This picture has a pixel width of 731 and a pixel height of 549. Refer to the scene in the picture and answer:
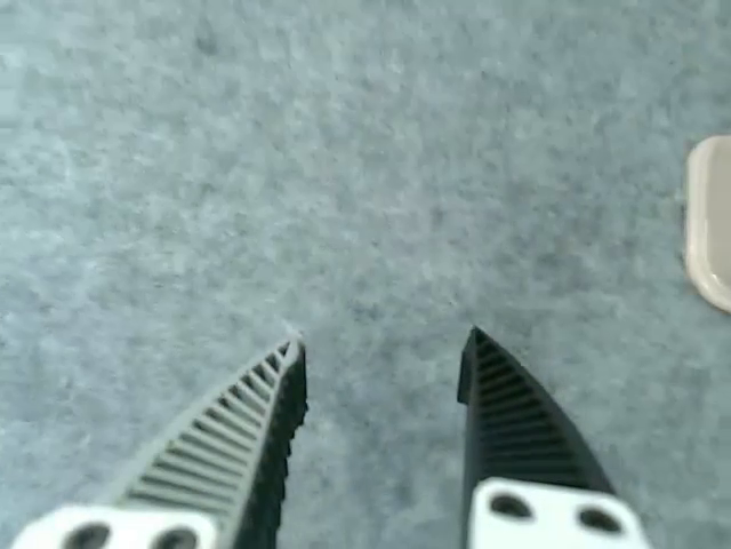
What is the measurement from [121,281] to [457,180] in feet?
0.434

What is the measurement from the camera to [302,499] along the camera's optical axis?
6.54 inches

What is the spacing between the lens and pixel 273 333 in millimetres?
183

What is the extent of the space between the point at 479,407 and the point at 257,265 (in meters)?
0.114

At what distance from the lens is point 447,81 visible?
21.6 cm

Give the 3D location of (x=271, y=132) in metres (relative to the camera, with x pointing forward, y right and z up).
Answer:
(0.209, -0.038, 0.059)

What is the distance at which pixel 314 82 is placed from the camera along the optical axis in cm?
21.7

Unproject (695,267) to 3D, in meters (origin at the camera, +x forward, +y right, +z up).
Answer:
(0.189, 0.121, 0.004)

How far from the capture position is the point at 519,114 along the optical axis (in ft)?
0.698

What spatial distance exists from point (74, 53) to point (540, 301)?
217 millimetres

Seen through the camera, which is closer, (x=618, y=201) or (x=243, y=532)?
(x=243, y=532)

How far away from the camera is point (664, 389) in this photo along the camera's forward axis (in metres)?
0.180

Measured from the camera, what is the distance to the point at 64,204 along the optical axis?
197 mm

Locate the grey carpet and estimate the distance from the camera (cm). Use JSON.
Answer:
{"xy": [343, 149], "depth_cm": 20.7}

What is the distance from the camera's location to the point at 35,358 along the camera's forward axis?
0.588 feet

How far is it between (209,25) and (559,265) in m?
0.178

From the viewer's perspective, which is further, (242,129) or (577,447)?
(242,129)
